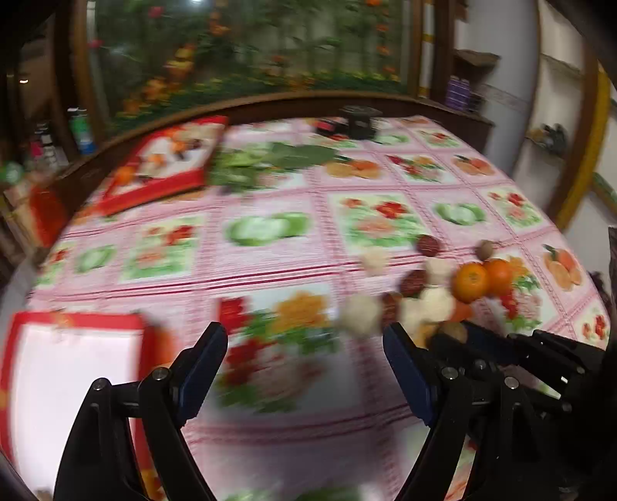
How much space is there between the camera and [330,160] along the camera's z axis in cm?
29.5

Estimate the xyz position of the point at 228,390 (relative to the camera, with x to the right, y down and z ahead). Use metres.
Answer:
(-0.043, 0.074, 0.115)

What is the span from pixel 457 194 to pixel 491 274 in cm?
14.8

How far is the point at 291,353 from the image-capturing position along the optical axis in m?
0.13

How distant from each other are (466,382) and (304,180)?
245 mm

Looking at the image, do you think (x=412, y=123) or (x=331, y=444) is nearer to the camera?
(x=331, y=444)

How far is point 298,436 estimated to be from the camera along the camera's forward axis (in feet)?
0.32

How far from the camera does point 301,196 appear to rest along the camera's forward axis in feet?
0.78

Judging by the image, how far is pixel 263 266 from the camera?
17.6 cm

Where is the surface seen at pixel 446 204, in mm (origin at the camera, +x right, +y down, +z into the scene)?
(159, -64, 230)

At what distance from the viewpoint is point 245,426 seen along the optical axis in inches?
4.01

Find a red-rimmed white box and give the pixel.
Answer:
(73, 366)

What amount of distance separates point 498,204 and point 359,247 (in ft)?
0.72

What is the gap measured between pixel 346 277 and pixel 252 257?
0.07 meters

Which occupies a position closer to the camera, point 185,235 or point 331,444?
point 331,444

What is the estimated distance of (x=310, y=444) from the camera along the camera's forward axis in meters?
0.10

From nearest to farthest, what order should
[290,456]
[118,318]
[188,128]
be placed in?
[290,456] < [118,318] < [188,128]

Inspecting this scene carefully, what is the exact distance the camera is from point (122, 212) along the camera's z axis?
24.5cm
